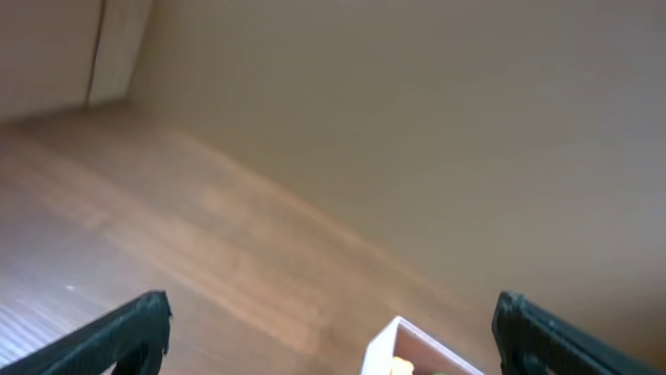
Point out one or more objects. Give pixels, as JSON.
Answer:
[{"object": "container", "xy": [401, 339]}]

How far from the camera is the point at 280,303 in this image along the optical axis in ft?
1.837

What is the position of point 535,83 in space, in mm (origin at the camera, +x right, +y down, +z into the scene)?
(378, -196, 629)

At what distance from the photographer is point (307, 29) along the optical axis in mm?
665

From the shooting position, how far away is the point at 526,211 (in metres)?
0.742

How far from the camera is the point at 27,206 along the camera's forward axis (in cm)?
46.7

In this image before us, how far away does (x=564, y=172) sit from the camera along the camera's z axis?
689 mm

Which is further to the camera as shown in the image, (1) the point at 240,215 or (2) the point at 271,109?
(2) the point at 271,109

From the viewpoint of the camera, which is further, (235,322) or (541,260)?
(541,260)

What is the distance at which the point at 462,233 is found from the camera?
79.5 cm

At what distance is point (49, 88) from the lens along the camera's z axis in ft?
1.968

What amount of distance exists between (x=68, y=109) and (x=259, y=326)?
1.874ft

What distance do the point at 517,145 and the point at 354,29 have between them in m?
0.401

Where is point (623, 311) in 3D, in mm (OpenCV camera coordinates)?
(697, 296, 803)

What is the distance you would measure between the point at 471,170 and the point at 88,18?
2.589ft

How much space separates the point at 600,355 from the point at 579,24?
711 mm

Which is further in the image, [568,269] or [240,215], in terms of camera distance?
[568,269]

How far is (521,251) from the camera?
2.577 ft
